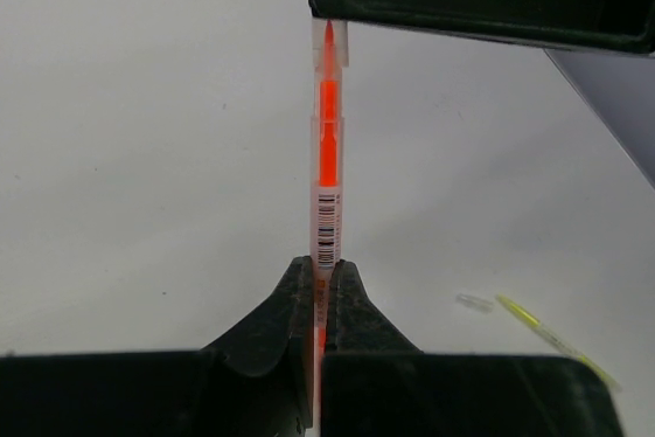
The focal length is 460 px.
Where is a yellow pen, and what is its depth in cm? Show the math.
Pixel: (530, 320)
Opposite edges: (496, 295), (618, 389)
Apparent size = √((618 − 496)² + (389 − 295)²) = 154 px
True size ≈ 14.9 cm
Depth = focal length × true size / apparent size = 460 × 14.9 / 154 = 44.5 cm
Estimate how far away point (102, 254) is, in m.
0.354
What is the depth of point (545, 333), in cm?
44.2
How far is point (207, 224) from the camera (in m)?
0.389
